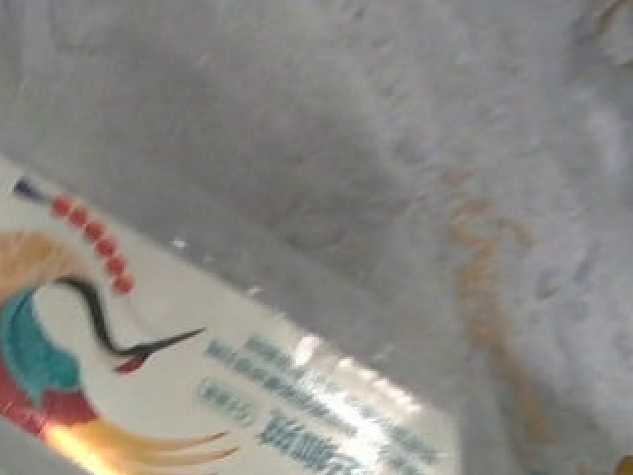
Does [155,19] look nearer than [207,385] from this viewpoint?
No

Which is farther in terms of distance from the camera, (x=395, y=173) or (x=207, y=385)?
(x=395, y=173)

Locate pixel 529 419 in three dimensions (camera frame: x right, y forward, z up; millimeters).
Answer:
(52, 205, -45)

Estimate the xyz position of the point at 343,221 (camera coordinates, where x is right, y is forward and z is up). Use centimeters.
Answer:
(0.6, 19.7, 0.4)

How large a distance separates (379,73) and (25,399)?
0.114m

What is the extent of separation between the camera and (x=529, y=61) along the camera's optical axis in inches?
7.85

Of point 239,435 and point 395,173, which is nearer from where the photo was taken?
point 239,435

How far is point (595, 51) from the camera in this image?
201 mm

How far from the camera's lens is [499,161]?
200 millimetres

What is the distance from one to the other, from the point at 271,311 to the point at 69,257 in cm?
3.7

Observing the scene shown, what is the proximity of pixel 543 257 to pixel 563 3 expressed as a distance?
62mm

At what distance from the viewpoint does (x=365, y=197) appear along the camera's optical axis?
0.648 feet

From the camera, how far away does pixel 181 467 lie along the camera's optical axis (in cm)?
14.1

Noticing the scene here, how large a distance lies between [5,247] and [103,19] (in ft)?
0.265

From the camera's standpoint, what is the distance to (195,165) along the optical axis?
19.3 cm

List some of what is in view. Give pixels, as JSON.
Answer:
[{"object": "clear crane-labelled plastic bottle", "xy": [151, 367]}]

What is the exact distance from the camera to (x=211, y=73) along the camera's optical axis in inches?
7.56

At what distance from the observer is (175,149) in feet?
0.630
